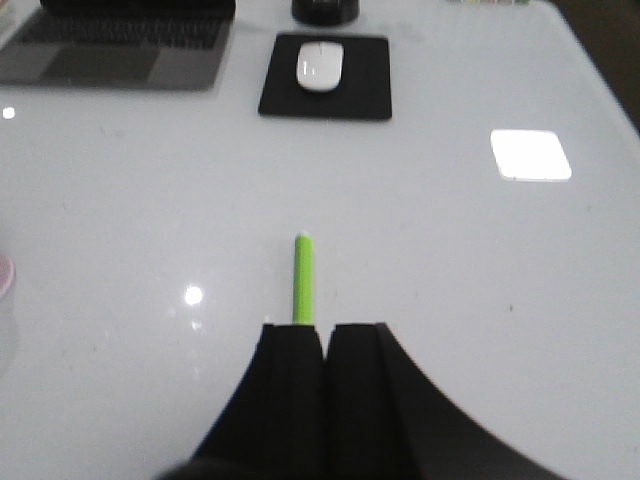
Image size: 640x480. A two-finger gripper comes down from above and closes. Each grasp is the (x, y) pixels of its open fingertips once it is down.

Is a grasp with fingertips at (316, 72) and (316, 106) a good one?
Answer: No

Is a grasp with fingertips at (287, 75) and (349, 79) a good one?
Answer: Yes

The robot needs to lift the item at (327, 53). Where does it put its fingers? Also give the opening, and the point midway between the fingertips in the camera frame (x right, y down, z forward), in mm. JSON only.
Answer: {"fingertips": [[289, 72], [349, 76]], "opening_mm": 77, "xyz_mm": [3, -198, 634]}

